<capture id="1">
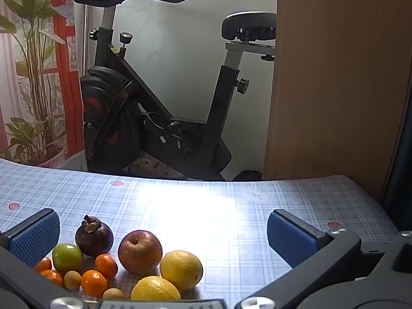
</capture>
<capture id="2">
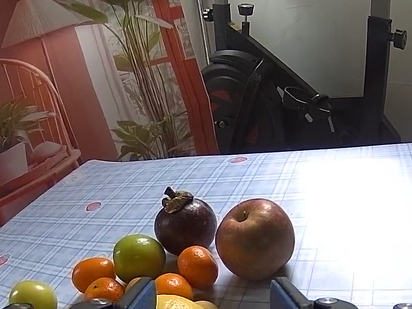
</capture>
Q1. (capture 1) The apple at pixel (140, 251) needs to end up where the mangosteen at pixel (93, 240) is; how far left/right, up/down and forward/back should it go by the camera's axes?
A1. Left: 7.4 centimeters; up: 0.4 centimeters; forward: 3.5 centimeters

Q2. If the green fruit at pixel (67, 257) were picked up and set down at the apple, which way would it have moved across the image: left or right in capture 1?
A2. Right

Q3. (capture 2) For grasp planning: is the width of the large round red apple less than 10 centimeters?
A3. Yes

